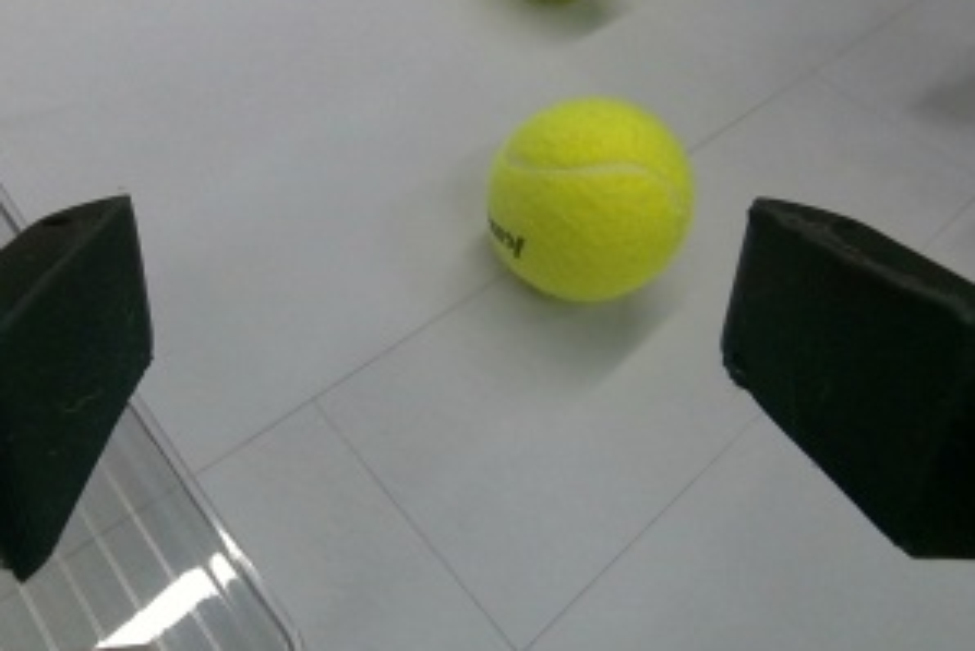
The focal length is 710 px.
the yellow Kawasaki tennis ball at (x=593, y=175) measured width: 6.2 cm.
